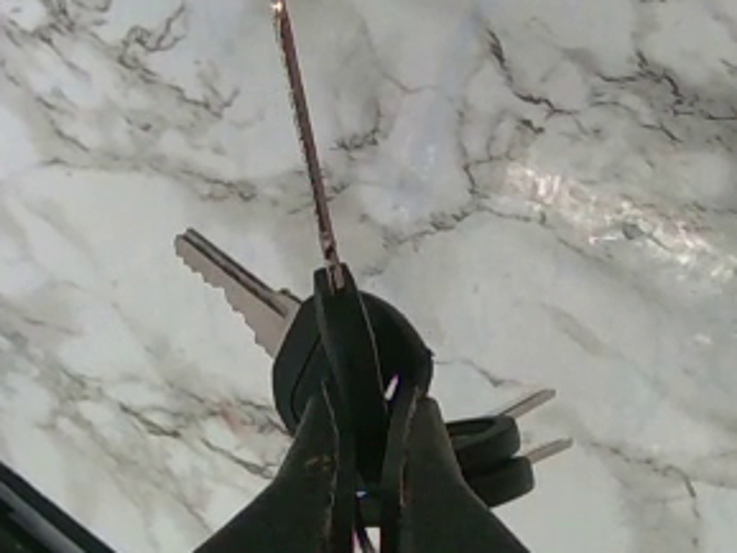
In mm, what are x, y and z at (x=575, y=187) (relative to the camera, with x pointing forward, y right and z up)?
(253, 53, 23)

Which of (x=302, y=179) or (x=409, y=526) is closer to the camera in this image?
(x=409, y=526)

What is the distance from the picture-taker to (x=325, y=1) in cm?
28.3

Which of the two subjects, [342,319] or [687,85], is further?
[687,85]

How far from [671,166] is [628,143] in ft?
0.040

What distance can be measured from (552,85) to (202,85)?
0.119 metres

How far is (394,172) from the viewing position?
283 mm

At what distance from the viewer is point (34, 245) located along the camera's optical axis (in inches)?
15.15

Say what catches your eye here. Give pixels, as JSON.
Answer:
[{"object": "black-headed silver key", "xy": [309, 141]}]

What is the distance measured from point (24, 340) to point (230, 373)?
0.110 metres

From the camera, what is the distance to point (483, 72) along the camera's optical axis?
260 millimetres

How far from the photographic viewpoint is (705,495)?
25.2 centimetres

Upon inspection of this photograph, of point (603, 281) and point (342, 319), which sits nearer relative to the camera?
point (342, 319)

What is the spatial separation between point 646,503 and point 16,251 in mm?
256

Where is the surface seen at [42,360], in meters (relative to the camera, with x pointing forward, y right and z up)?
(0.401, -0.128, -0.033)

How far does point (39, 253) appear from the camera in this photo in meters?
0.384

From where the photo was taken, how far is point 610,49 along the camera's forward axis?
9.39 inches

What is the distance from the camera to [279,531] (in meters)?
0.095
